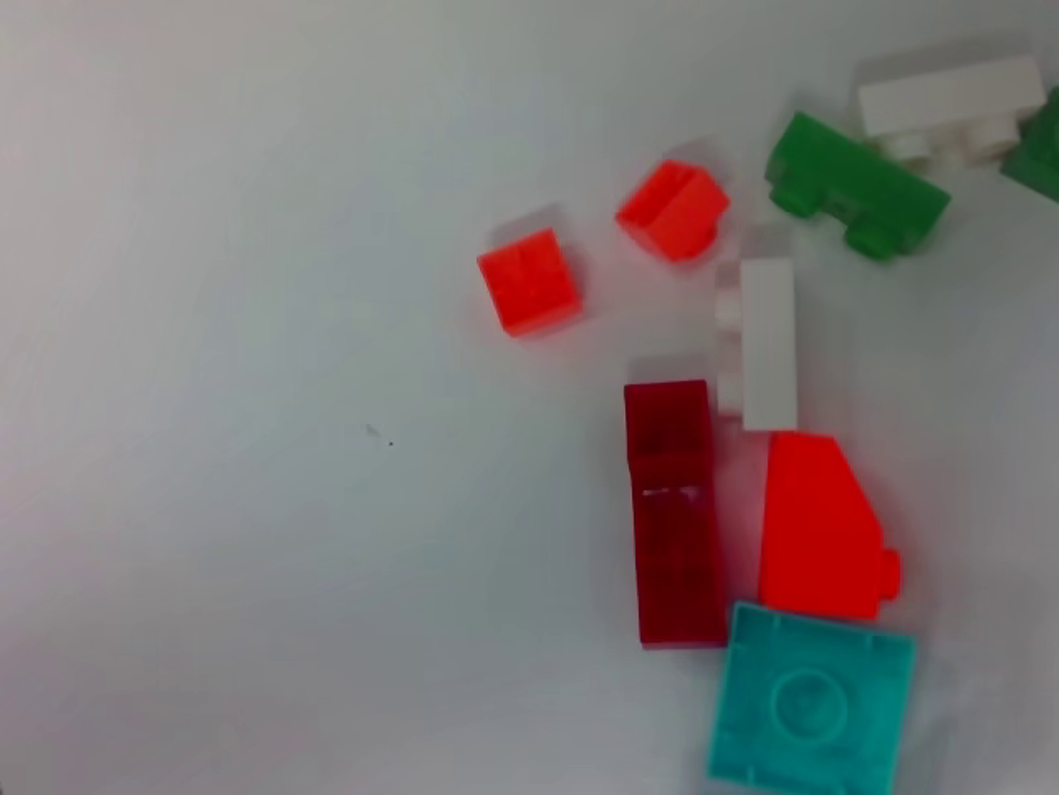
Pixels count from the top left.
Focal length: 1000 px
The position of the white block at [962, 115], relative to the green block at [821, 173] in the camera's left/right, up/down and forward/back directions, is 24 millimeters right, 10 millimeters up and 2 millimeters back.
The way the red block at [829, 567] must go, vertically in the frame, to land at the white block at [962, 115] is up.
